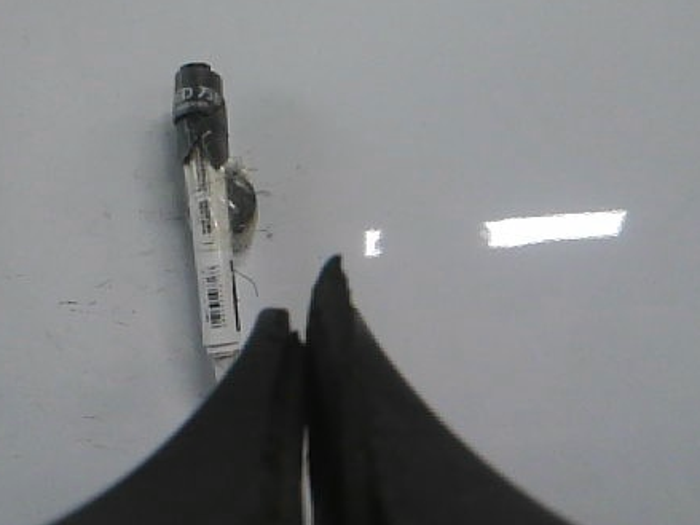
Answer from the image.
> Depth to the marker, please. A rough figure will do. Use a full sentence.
The photo places the marker at a depth of 30 centimeters.
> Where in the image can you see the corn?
I don't see the corn anywhere in the frame.
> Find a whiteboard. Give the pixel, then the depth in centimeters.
<566, 29>, 35 centimeters
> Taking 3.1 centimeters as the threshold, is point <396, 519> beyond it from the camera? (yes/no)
yes
